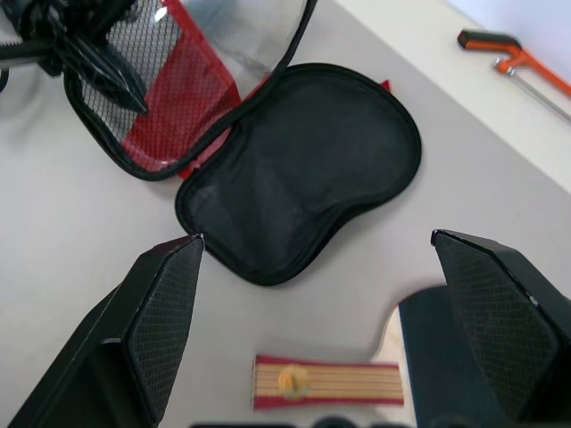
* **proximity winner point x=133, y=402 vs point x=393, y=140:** point x=133, y=402
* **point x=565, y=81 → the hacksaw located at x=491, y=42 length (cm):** 11
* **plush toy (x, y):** Can't see any plush toy
